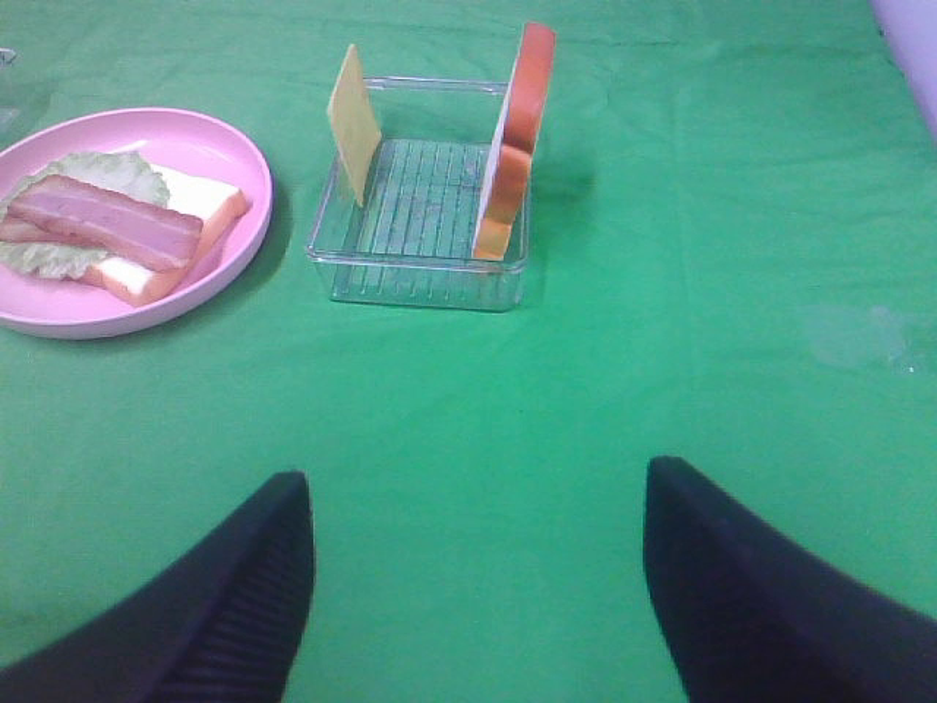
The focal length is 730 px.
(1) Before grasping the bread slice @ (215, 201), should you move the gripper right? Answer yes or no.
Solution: no
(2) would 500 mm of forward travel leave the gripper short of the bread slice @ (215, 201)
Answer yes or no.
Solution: no
